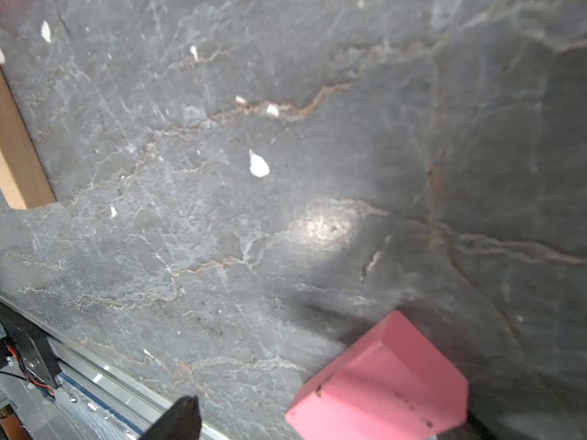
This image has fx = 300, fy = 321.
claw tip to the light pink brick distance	22mm
